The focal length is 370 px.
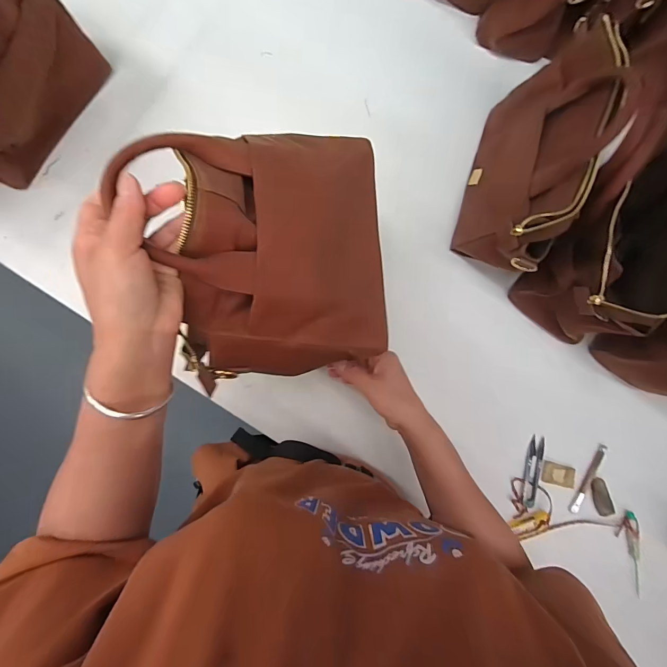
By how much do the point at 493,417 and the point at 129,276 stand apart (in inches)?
21.52

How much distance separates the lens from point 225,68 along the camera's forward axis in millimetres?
586

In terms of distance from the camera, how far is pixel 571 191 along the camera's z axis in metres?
0.400

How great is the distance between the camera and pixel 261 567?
0.696ft

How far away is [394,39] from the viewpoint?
0.623m

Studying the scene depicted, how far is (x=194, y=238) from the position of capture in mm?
277

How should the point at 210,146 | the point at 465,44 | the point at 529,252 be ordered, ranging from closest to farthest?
the point at 210,146 → the point at 529,252 → the point at 465,44

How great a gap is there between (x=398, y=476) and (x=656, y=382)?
38.0cm

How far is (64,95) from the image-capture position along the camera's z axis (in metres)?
0.528

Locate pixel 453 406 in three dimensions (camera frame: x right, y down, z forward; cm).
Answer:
(20.1, 12.3, 61.9)

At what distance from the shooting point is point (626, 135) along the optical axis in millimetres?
368

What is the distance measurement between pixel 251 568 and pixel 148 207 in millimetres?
249

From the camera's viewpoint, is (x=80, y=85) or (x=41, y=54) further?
(x=80, y=85)

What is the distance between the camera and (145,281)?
24.9cm

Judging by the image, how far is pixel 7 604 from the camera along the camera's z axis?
243mm

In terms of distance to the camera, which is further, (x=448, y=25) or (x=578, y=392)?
(x=448, y=25)

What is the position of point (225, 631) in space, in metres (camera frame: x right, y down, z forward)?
(-0.053, 0.147, 0.182)

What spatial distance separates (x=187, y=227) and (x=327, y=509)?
0.235 m

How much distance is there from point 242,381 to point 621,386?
0.562 m

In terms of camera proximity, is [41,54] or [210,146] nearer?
[210,146]

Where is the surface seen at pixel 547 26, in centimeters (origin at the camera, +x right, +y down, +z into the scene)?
(32.0, -45.8, 55.3)

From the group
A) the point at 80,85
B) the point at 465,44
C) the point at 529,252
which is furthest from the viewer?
the point at 465,44

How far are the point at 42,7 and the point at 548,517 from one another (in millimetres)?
960
